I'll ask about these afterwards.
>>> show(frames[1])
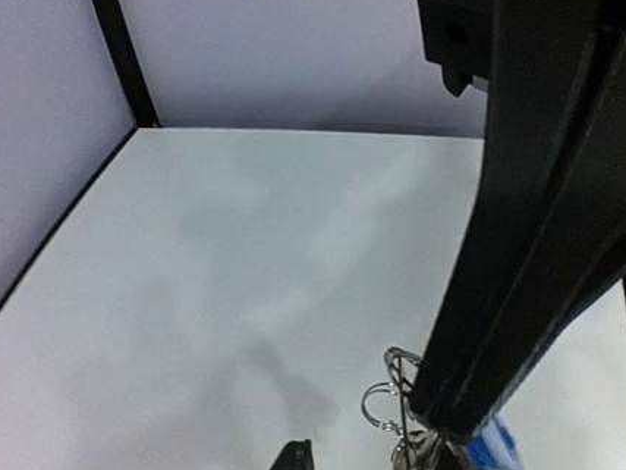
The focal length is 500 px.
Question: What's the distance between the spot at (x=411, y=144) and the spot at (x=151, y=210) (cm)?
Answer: 35.5 cm or so.

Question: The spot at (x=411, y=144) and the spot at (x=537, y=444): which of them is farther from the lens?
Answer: The spot at (x=411, y=144) is farther.

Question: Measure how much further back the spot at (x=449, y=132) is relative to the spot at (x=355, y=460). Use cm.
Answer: Something like 33.0 cm.

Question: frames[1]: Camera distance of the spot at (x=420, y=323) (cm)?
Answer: Roughly 46.0 cm.

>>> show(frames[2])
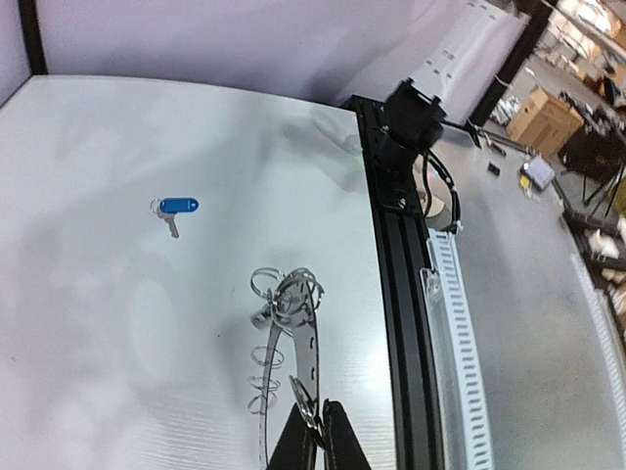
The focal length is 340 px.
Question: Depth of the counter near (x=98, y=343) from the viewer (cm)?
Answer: The depth is 28.3 cm.

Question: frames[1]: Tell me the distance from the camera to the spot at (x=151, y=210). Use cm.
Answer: Looks like 64.1 cm.

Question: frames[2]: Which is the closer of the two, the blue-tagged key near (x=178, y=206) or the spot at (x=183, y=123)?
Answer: Going with the blue-tagged key near (x=178, y=206).

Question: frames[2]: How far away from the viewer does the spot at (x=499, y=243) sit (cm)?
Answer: 50.4 cm or so.

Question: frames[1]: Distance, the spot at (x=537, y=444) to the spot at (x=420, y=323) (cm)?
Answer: Estimated: 15.7 cm.

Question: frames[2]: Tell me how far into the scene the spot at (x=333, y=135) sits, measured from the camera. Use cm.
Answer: 56.0 cm, roughly.

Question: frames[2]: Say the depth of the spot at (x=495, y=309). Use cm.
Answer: Its depth is about 42.1 cm.

